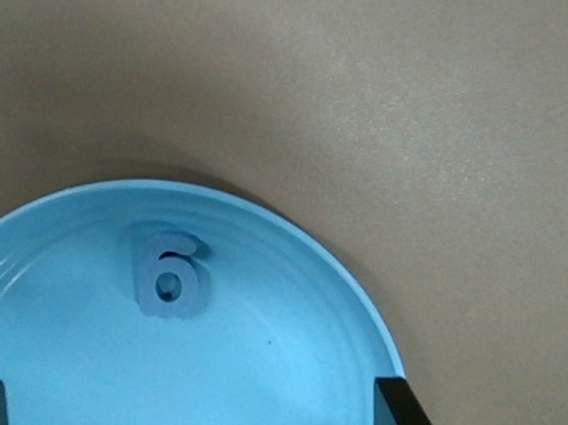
- After a 20 cm push forward along its pointing axis, is the end effector still shy of the bright blue round plastic plate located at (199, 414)? (yes/no)
- no
